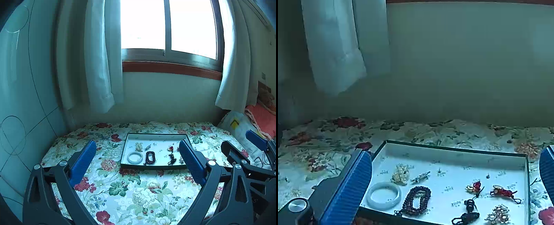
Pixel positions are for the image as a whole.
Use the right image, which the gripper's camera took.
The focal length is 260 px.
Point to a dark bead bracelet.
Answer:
(416, 200)

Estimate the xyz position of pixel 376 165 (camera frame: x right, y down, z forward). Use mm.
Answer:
(-93, 123, 590)

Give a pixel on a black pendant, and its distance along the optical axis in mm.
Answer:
[468, 214], 435 mm

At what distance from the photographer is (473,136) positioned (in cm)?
68.0

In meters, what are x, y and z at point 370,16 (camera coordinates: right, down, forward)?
(-0.125, -0.247, 0.643)

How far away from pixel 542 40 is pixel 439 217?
1.806 feet

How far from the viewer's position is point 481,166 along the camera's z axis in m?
0.56

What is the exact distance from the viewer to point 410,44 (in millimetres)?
752

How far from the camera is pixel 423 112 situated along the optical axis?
0.84 m

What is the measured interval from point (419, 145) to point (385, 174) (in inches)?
4.19

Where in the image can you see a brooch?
(498, 215)

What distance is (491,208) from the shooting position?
0.45m

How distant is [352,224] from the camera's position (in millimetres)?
451

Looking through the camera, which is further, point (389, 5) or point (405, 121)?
point (405, 121)

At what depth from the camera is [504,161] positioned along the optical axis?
54.6cm

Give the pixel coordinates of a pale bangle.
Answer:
(384,195)

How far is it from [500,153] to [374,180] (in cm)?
28.2

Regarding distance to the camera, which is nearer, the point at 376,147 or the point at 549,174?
the point at 549,174

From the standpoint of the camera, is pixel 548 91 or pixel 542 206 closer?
pixel 542 206

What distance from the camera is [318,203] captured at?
0.09 m

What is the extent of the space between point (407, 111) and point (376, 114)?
0.11 metres
